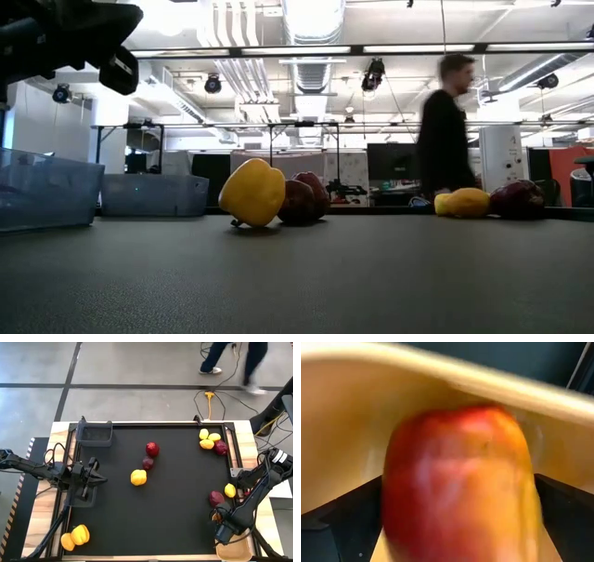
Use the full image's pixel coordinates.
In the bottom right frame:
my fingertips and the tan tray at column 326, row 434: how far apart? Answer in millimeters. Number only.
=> 88
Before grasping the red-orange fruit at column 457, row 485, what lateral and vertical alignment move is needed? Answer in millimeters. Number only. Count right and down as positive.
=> [-7, -20]
